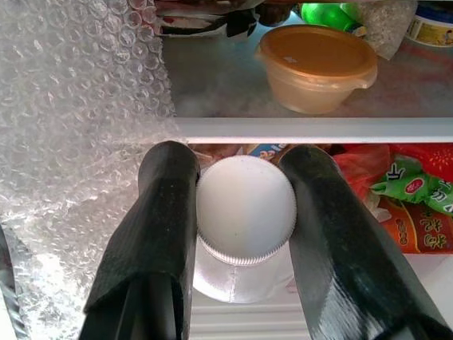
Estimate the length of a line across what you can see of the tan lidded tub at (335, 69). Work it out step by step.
Real span: about 11.9 cm
Edges: (265, 69), (377, 69)
Span in pixels = 377 - 265 = 112 px
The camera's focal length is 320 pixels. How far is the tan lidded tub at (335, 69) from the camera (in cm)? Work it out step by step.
Distance from the camera = focal length * real span / span in pixels = 320 * 11.9 / 112 = 34.0 cm
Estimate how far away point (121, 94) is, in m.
0.197
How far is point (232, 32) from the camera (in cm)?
46.5
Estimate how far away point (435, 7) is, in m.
0.455
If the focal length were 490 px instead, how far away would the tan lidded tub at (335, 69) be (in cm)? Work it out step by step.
Distance from the camera = focal length * real span / span in pixels = 490 * 11.9 / 112 = 52.1 cm
